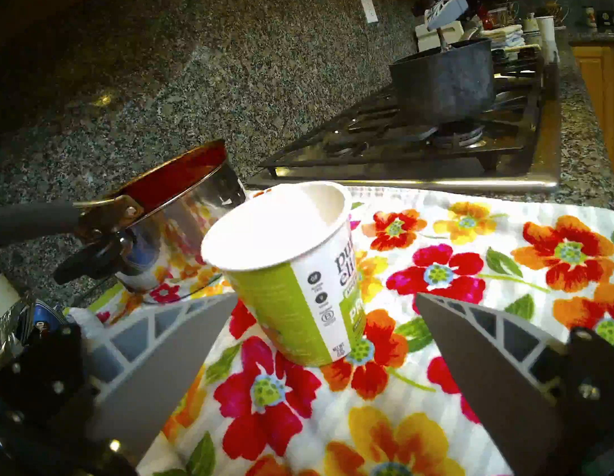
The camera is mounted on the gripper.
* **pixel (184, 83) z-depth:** 49.9cm
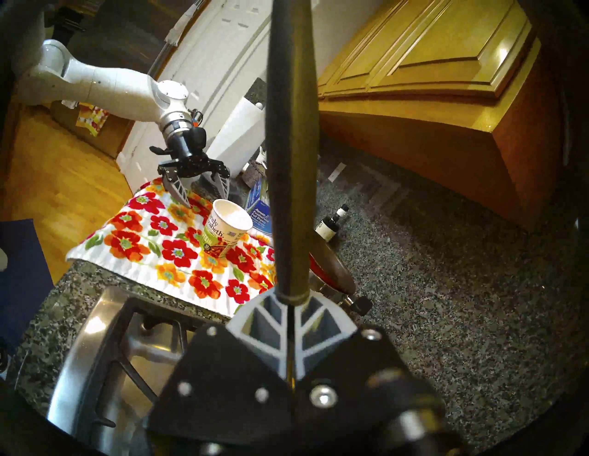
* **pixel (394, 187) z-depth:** 76.6cm
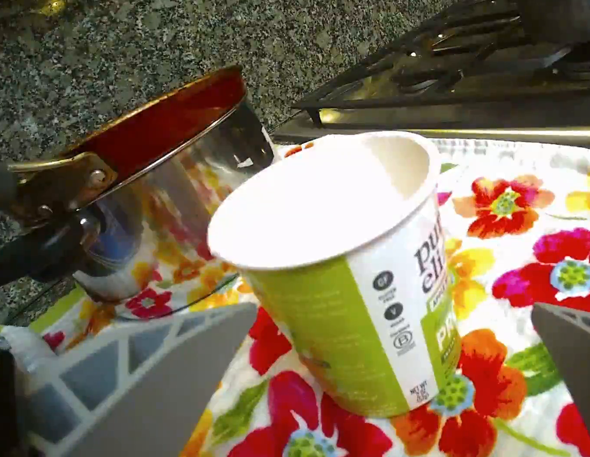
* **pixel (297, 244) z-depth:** 17.9cm
